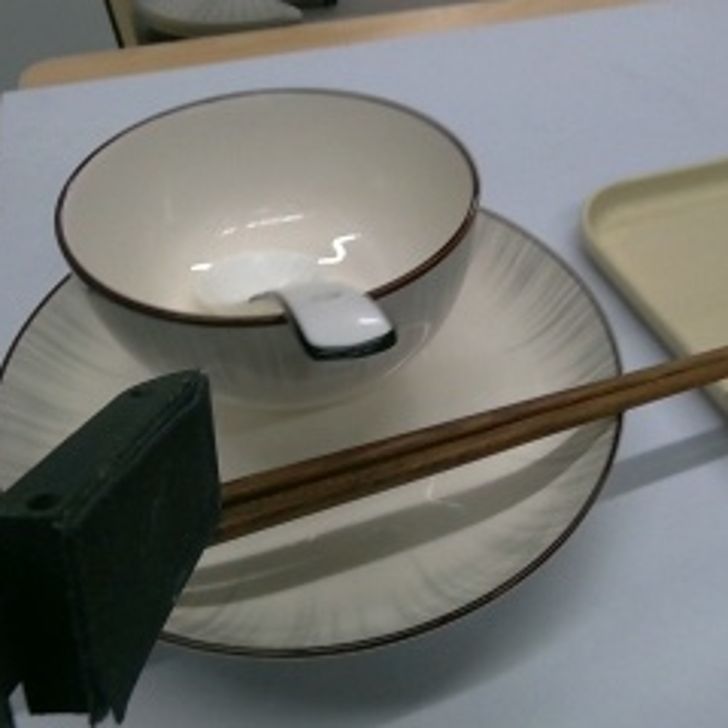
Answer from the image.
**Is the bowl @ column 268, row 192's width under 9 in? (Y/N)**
Y

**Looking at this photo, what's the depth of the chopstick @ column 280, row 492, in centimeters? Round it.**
13 cm

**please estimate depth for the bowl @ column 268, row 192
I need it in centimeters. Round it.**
23 cm

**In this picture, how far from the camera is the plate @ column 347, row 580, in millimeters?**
174 mm

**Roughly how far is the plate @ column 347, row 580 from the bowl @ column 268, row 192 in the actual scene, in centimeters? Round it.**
13 cm

